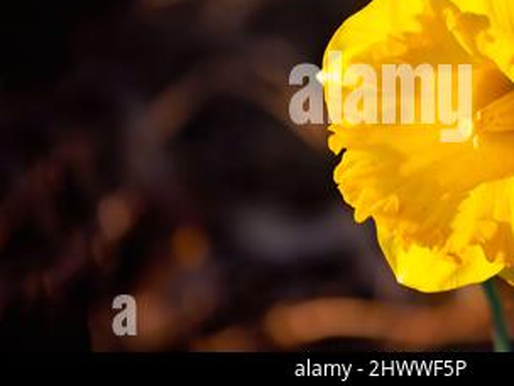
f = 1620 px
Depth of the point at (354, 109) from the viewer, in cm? Approximately 34 centimetres.
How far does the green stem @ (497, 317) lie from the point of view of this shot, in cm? Approximately 36 centimetres.
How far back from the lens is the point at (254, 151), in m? Approximately 0.46 metres.
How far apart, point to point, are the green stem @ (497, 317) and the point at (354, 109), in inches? Approximately 2 inches.
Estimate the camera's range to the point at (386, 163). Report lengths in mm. Approximately 349 millimetres.
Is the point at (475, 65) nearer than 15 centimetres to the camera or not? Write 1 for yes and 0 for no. 0
